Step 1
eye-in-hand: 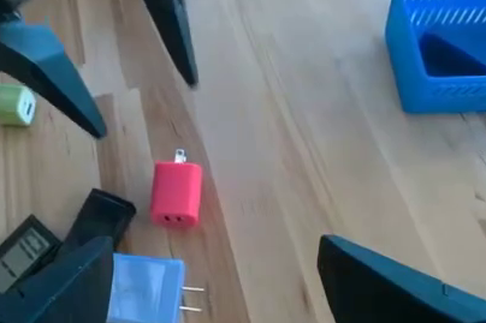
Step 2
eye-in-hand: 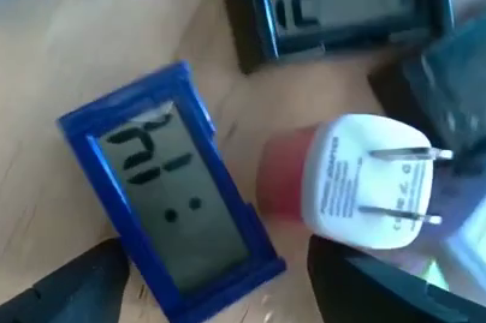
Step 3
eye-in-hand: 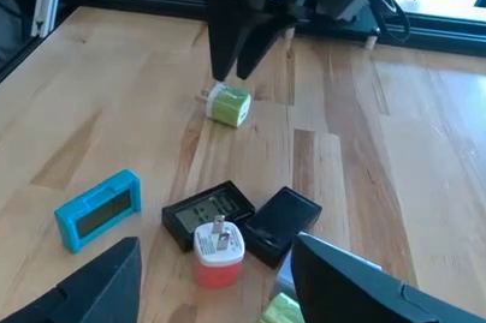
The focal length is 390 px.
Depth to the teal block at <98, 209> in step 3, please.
It's 10.7 inches away.
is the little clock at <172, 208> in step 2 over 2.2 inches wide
No
